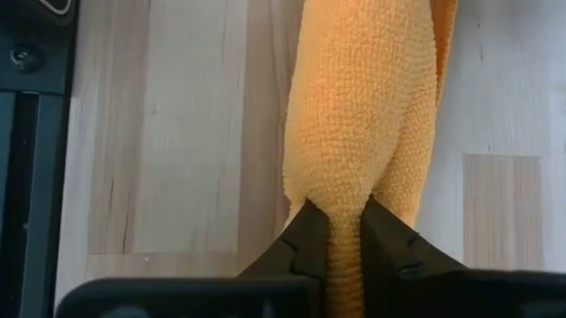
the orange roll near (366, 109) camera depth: 0.094 m
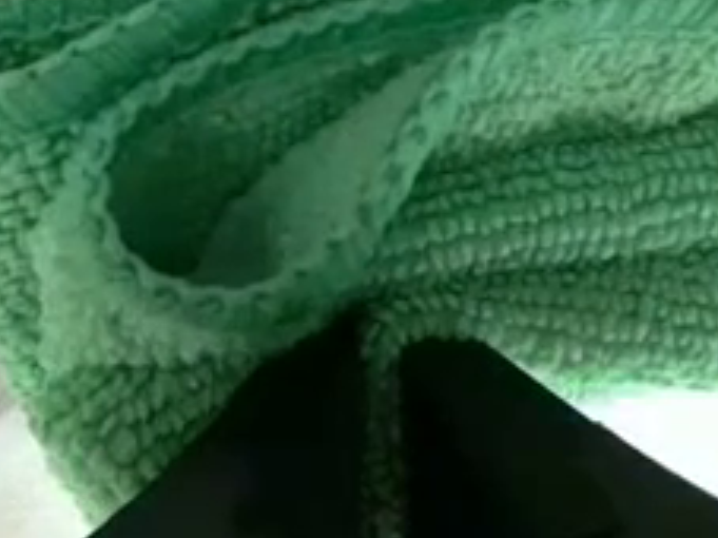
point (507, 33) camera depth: 0.089 m
